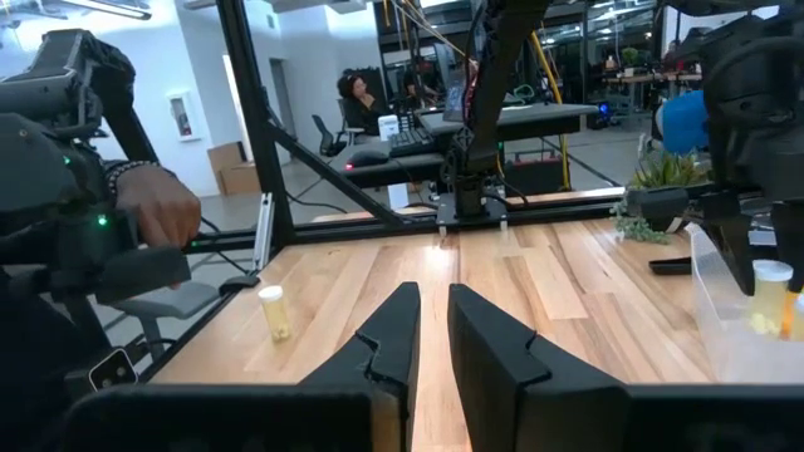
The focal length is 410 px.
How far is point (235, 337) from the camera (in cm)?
49.3
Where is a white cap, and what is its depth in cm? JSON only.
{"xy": [771, 270], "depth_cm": 32.1}
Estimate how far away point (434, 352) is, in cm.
41.2
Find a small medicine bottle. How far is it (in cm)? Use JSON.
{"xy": [271, 294], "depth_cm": 46.3}
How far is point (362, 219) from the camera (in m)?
0.819
